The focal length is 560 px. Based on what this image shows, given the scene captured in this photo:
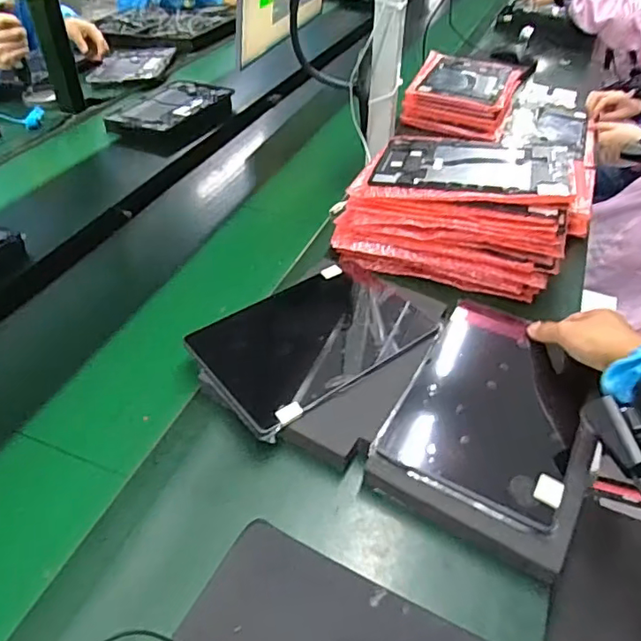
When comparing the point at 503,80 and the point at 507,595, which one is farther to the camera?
the point at 503,80

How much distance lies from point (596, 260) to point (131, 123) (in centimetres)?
102.3

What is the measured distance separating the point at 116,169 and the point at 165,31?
516mm

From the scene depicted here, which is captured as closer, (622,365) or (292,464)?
(622,365)

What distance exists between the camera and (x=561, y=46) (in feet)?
5.126

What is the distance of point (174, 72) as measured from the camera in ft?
4.398

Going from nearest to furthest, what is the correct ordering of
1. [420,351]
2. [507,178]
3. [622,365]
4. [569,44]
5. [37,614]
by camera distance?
[37,614] < [622,365] < [420,351] < [507,178] < [569,44]

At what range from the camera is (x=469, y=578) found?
49.1cm

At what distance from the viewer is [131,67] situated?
1.359 metres

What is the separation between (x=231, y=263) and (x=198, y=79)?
2.464 ft

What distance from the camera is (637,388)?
1.602ft

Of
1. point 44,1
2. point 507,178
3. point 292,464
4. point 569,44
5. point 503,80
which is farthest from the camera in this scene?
point 569,44

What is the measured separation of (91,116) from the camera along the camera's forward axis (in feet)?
3.797

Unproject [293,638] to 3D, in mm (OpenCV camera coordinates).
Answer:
(-21, 252, 445)

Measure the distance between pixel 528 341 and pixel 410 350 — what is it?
0.456ft

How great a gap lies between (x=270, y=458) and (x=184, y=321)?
245mm

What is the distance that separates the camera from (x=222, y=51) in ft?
4.603

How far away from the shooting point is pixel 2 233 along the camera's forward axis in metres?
0.818

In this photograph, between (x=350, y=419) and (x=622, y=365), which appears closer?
(x=622, y=365)

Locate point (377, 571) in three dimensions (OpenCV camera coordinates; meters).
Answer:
(0.050, 0.219, 0.491)

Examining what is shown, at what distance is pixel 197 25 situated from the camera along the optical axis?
153.4 centimetres

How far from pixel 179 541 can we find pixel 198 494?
0.148 ft

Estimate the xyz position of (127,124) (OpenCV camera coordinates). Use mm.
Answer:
(-375, -380, 1093)
